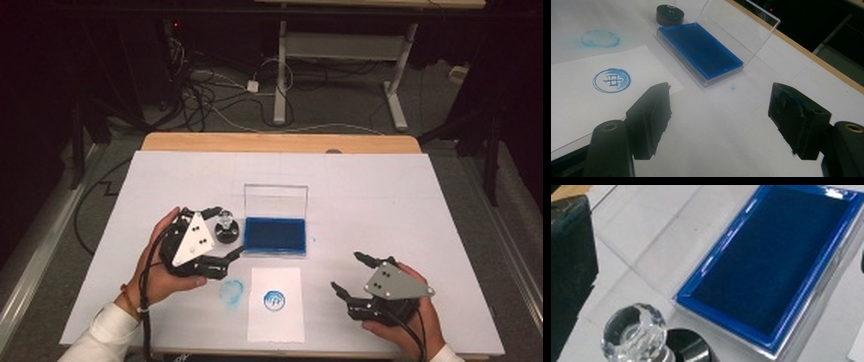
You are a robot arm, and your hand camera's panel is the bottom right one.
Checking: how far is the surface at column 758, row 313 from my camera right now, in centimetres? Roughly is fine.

About 23 cm.

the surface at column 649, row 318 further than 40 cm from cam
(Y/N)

N

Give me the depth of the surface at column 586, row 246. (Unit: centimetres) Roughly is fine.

The depth is 10 cm.

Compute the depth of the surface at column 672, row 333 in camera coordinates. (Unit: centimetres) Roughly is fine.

About 23 cm from the camera.

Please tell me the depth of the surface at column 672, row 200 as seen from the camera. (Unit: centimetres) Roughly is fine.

I'd say 26 cm.

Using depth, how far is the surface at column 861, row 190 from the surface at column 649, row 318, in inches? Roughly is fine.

Somewhere around 8 in.

